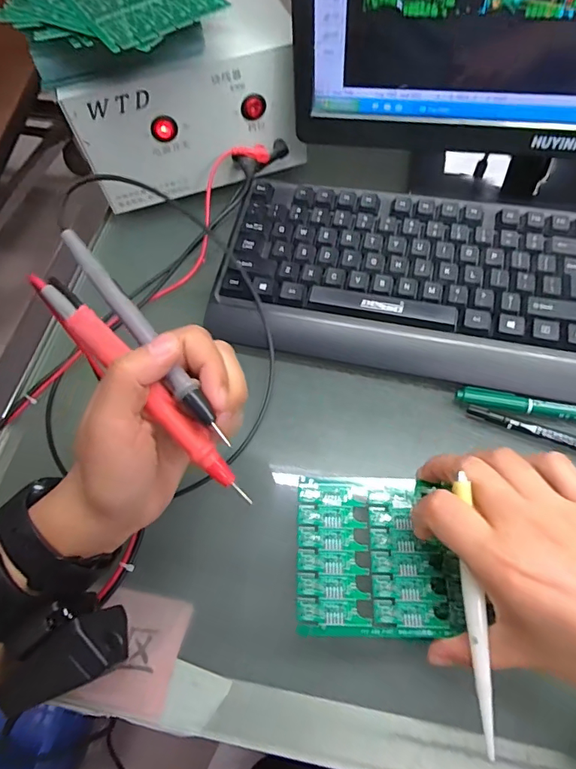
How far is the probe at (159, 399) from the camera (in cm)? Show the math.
Edges: (29, 278), (251, 501)
Real size ≈ 15.5 cm
Size in the image = √((251 - 29)² + (501 - 278)²) = 315 px
Focal length ≈ 450 px
Depth = focal length · real size / size in the image = 450 · 15.5 / 315 = 22.1 cm
